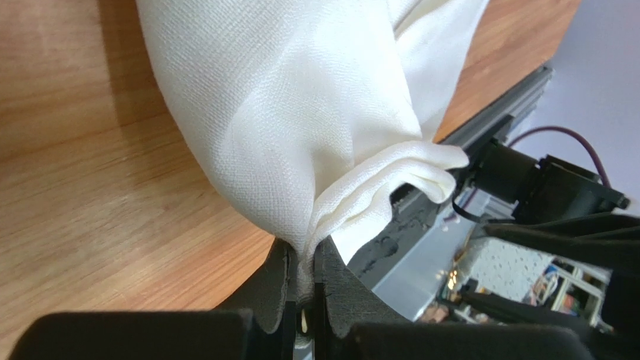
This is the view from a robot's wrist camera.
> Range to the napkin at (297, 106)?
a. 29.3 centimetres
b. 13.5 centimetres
b
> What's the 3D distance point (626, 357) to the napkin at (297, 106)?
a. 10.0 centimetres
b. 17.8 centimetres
b
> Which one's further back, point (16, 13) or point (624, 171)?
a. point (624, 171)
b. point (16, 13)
a
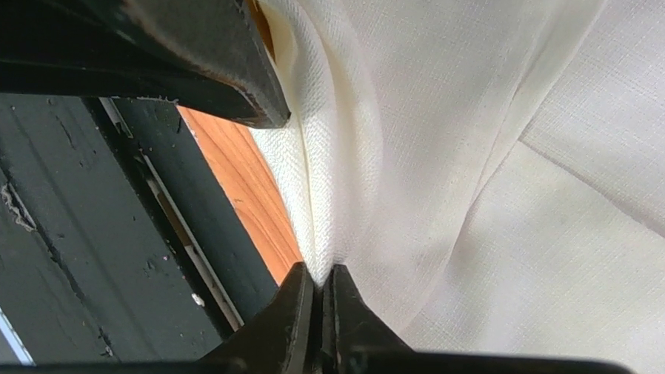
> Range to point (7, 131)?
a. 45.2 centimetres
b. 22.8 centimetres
b
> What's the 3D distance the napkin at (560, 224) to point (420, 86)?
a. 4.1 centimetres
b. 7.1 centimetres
b
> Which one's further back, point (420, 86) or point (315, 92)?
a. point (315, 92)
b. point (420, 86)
b
